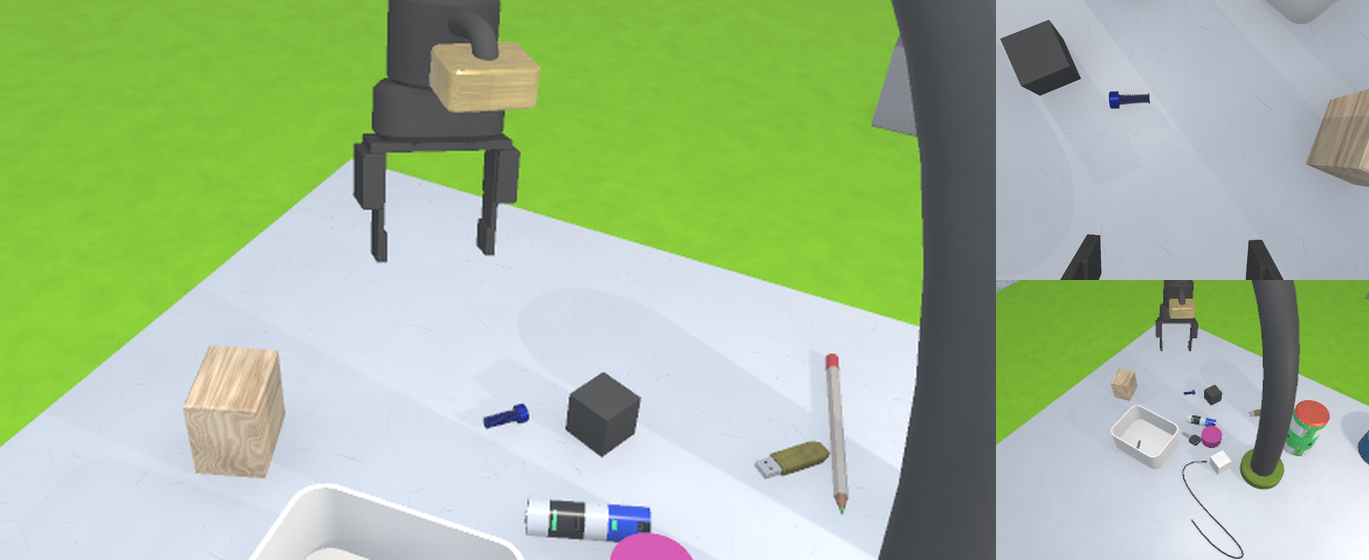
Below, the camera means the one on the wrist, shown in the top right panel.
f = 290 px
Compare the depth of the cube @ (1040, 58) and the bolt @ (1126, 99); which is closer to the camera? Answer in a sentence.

That would be the cube.

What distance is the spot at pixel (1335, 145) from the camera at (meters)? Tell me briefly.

Somewhere near 0.199 m.

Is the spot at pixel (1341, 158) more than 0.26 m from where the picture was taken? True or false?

false

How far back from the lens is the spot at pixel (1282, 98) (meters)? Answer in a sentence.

It's about 0.226 m away.

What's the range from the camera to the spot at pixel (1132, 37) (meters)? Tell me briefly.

0.213 m or so.

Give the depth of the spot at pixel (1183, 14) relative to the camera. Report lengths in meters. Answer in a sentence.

Its depth is about 0.219 m.

